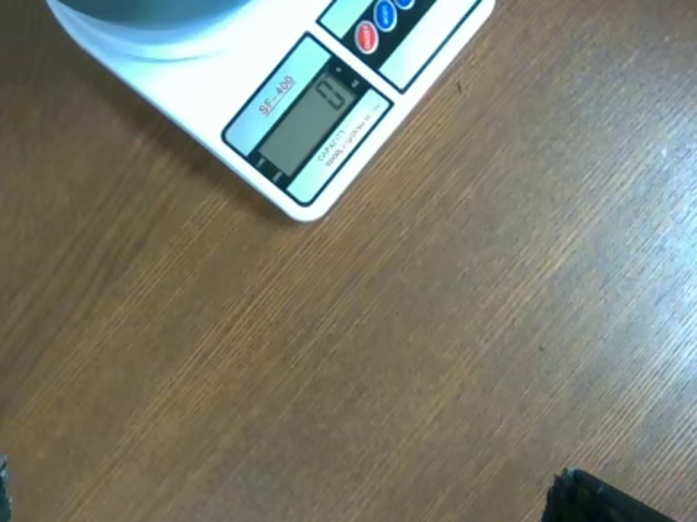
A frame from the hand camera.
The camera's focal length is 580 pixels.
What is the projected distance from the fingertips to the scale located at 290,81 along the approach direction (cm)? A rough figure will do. 23
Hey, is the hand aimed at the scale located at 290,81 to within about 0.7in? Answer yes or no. no
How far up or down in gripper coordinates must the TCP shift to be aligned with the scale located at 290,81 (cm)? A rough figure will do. up 4
